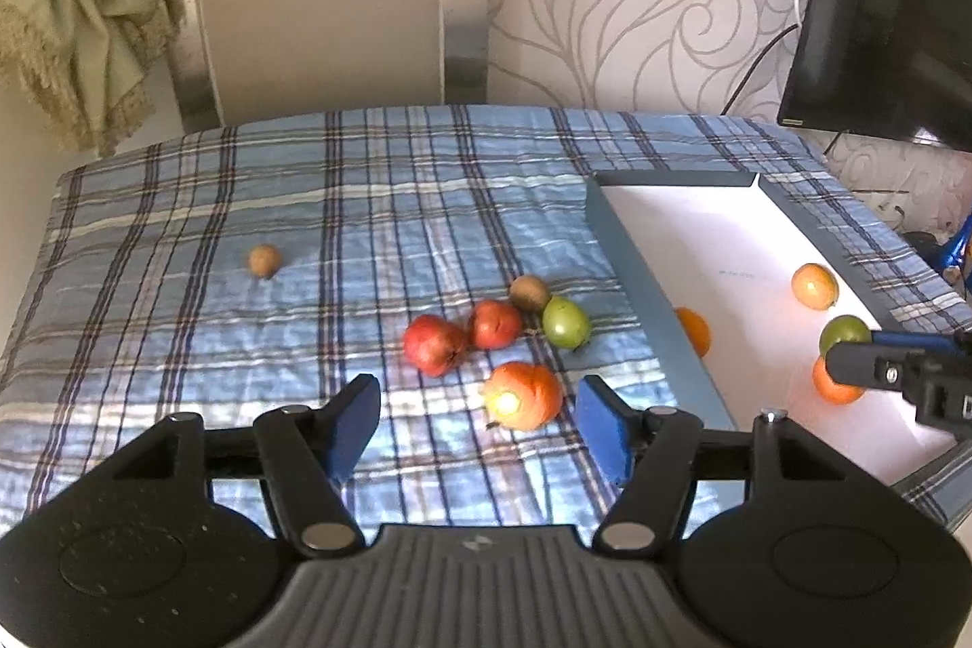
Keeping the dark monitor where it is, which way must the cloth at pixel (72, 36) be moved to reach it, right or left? Right.
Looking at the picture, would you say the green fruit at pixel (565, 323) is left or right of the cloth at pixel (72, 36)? Right.
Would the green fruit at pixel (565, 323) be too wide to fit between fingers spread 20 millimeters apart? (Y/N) Y.
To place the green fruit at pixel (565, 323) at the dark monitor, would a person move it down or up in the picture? Up.
